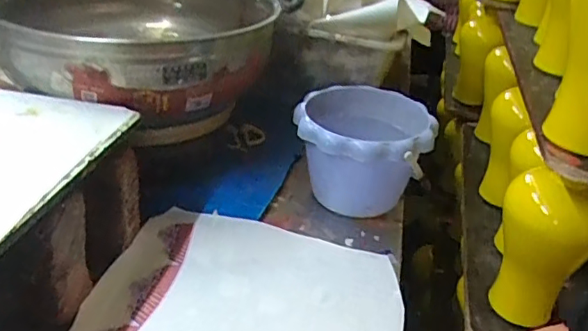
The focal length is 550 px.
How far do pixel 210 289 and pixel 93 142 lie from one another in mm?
173

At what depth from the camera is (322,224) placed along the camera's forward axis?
62.9 cm

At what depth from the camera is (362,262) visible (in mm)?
578

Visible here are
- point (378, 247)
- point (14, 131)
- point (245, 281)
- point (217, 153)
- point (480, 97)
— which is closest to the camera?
point (14, 131)

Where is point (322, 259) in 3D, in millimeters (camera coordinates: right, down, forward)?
(29, 99, 573)

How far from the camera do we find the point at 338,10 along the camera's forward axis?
99.8cm

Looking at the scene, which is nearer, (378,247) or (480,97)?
(378,247)

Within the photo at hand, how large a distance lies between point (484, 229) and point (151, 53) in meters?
0.53

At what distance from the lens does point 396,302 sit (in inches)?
20.92

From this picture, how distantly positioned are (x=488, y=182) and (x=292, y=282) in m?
0.43

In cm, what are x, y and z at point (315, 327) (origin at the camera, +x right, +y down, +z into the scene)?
(2.0, 14.6, 49.4)

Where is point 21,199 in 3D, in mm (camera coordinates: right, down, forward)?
(-196, 24, 395)

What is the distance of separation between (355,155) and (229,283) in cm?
17.9

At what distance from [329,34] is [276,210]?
0.27 metres

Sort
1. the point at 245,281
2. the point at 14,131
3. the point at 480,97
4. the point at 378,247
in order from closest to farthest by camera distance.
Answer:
the point at 14,131
the point at 245,281
the point at 378,247
the point at 480,97

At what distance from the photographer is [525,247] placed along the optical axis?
563 millimetres

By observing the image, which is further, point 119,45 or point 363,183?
point 363,183

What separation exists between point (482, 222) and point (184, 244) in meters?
0.45

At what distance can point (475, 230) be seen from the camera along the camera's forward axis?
30.65 inches

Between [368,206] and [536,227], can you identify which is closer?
[536,227]

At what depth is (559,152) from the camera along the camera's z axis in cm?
48.0

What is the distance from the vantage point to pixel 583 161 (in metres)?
0.47

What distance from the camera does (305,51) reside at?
81.5 cm
